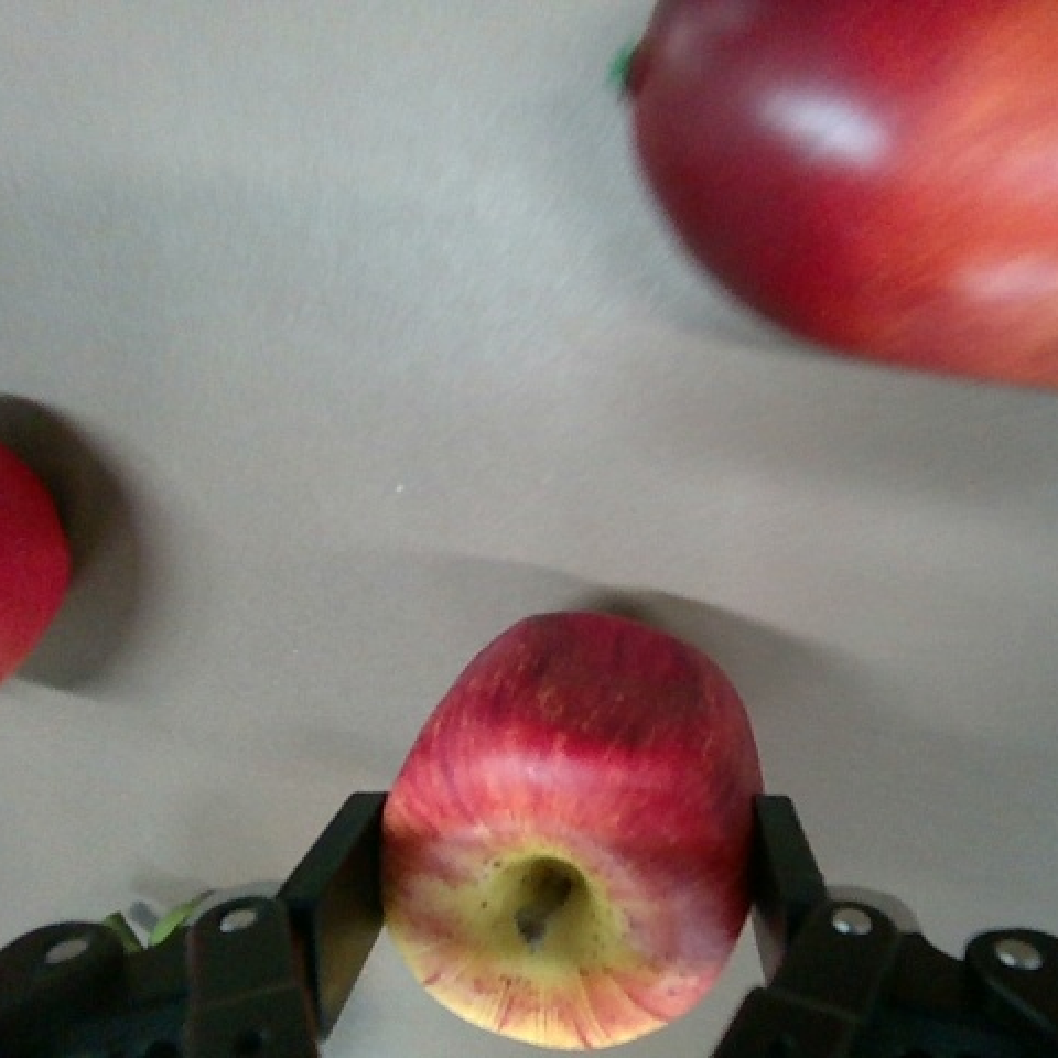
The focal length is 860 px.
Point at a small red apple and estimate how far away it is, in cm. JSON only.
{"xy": [567, 810], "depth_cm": 13.0}
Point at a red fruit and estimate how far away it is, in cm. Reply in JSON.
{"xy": [1028, 192], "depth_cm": 11.4}
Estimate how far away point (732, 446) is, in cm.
18.5
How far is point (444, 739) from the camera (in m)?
0.139
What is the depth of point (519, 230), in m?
0.182
